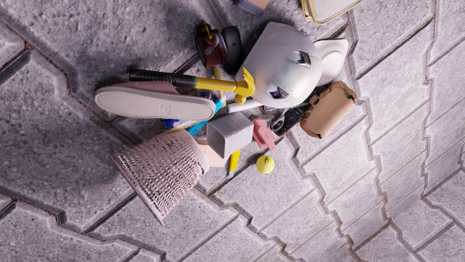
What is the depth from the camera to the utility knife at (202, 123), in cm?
92.6
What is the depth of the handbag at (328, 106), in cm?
109.7
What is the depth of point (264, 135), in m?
1.04
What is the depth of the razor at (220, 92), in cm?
90.1
